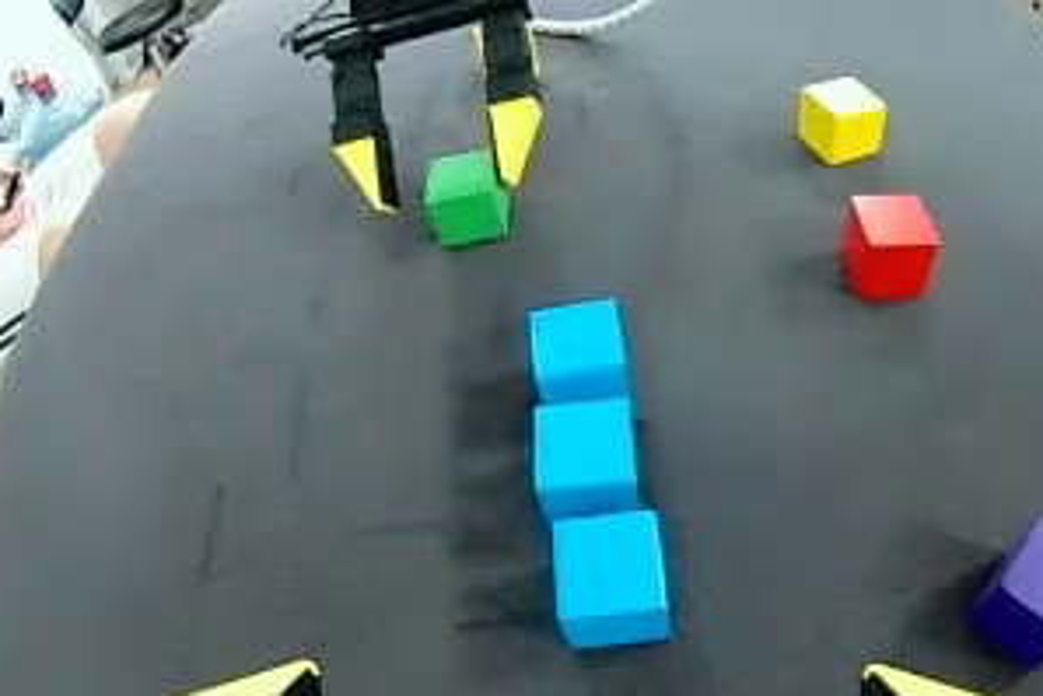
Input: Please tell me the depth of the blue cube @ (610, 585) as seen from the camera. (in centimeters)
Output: 19.6 centimeters
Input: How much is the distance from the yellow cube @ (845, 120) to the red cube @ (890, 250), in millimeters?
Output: 88 millimeters
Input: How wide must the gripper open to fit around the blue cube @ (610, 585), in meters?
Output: 0.030 meters
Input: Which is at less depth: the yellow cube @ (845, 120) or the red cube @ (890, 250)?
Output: The red cube
